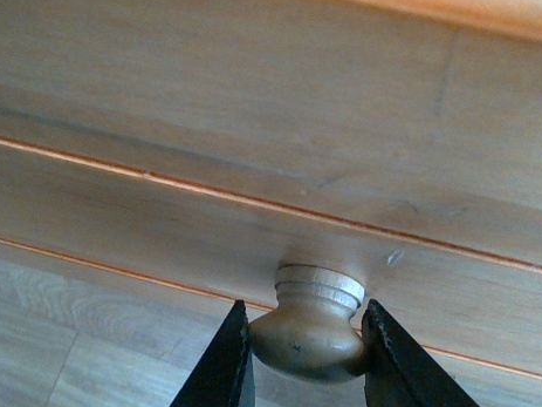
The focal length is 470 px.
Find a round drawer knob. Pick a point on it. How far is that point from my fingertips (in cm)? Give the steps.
Where the fingertips would meet: at (295, 312), depth ≈ 10.0 cm
Round drawer knob: at (310, 324), depth ≈ 8.5 cm
Ahead = object depth - fingertip depth = 8.5 - 10.0 = -1.5 cm
Right of the fingertips ≈ 0.2 cm
Down from the fingertips ≈ -0.1 cm
Total distance = √(ahead² + right² + down²) = √((-1.5)² + 0.2² + (-0.1)²) = 1.5 cm
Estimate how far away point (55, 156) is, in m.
0.071
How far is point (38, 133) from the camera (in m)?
0.068
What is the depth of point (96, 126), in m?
0.065
